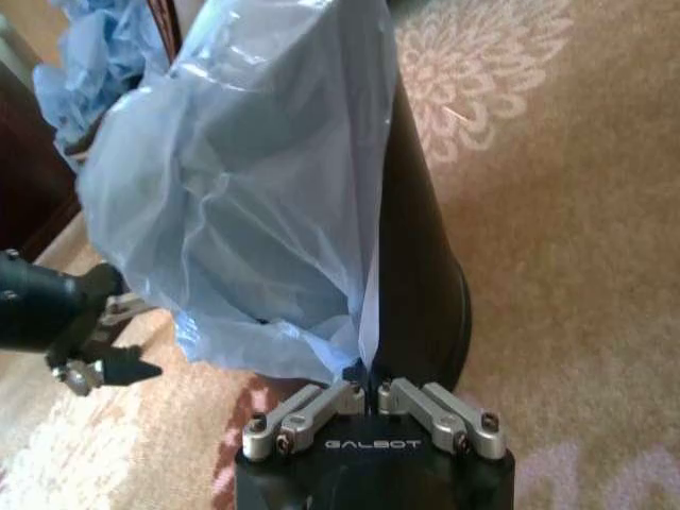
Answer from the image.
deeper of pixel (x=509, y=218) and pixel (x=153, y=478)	pixel (x=153, y=478)
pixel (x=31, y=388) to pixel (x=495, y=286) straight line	1117mm
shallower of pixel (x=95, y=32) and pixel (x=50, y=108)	pixel (x=95, y=32)
